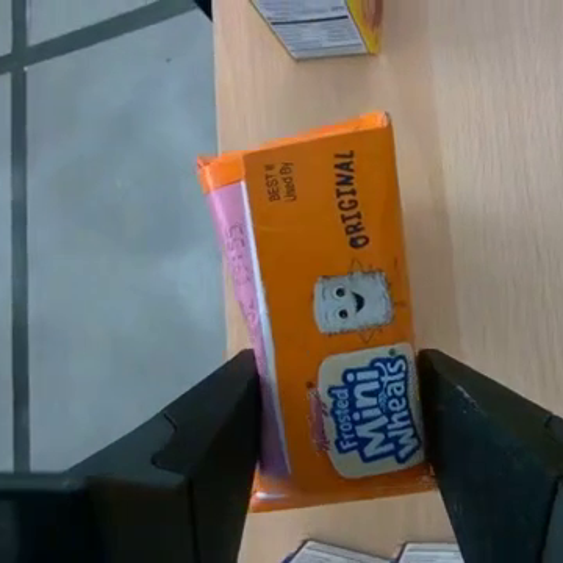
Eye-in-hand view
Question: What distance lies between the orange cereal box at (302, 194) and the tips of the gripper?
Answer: 42mm

